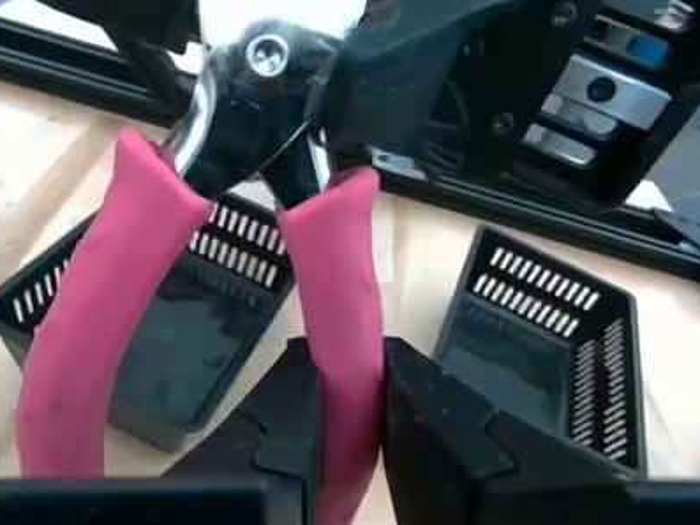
What's the depth of point column 244, row 520 in this frame?
A. 3.4 centimeters
B. 6.5 centimeters
C. 12.5 centimeters
D. 1.8 centimeters
A. 3.4 centimeters
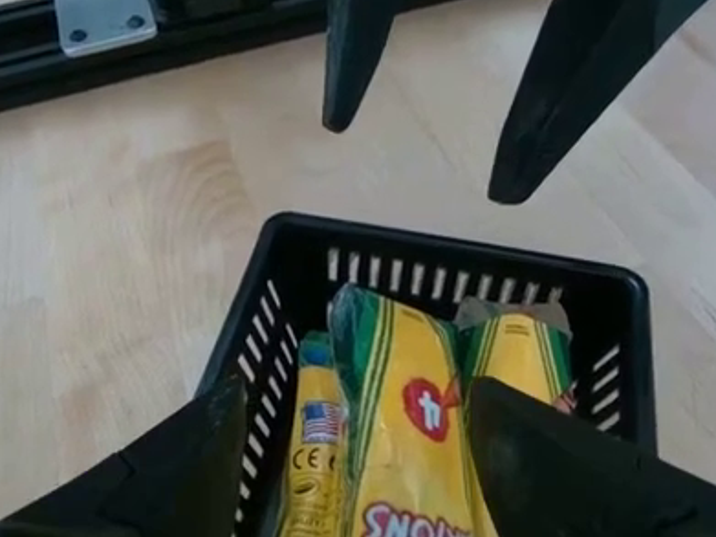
What's the depth of point column 409, row 70 in this frame?
A. 48.8 centimeters
B. 31.4 centimeters
B. 31.4 centimeters
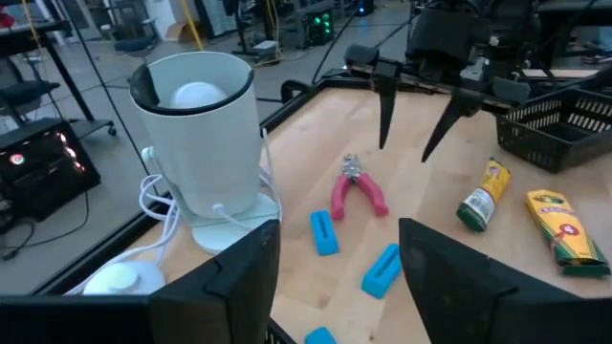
What's the depth of point column 282, row 18 in this frame?
A. 877.9 centimeters
B. 470.3 centimeters
B. 470.3 centimeters
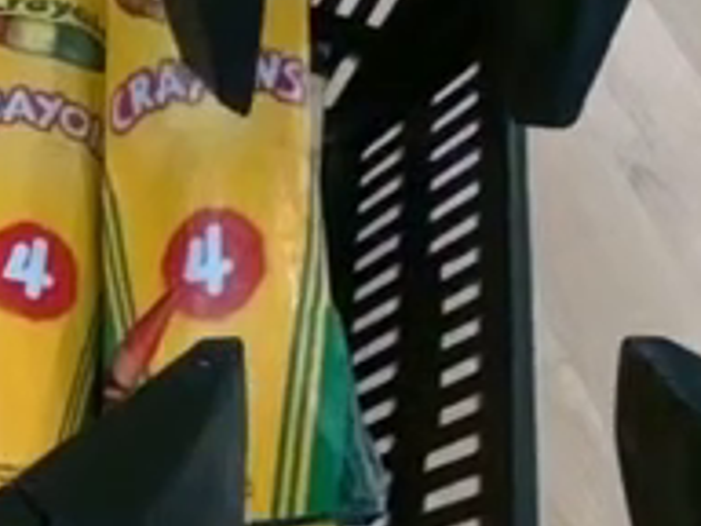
What's the depth of point column 396, row 516 in this frame?
A. 19.1 centimeters
B. 30.8 centimeters
A. 19.1 centimeters
